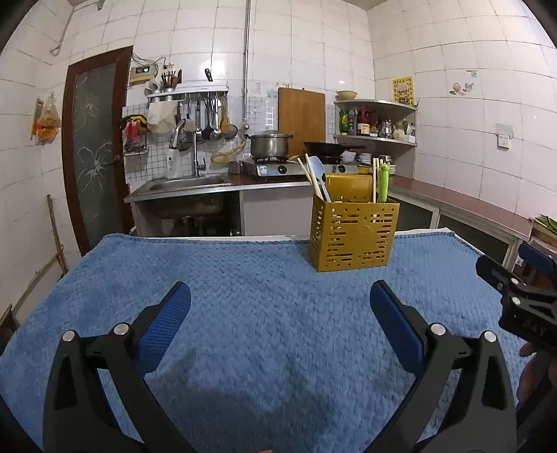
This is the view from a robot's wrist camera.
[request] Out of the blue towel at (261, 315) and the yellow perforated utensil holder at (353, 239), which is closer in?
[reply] the blue towel
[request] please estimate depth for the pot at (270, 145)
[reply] ~126.1 cm
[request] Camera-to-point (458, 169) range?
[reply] ~117.7 cm
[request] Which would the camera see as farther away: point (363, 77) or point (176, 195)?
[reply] point (363, 77)
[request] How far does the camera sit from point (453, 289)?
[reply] ~30.1 cm
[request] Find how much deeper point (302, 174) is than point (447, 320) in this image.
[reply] ~102.5 cm
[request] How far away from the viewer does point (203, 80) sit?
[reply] ~128.2 cm
